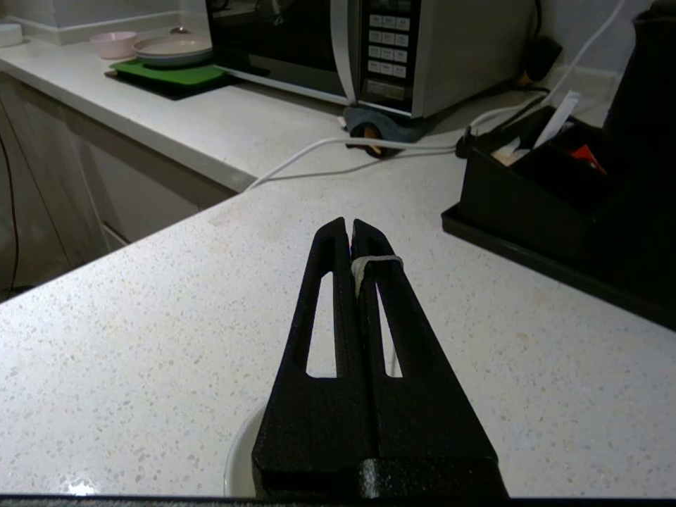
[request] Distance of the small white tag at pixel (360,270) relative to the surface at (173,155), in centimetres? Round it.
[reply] Approximately 69 cm
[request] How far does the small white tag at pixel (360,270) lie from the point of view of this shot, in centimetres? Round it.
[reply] Approximately 11 cm
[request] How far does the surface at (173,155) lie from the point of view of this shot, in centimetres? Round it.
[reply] Approximately 72 cm
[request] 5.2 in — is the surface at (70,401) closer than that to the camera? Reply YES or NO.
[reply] NO
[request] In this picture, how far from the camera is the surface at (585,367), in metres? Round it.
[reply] Approximately 0.34 m
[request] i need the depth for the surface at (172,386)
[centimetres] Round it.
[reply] Approximately 32 cm
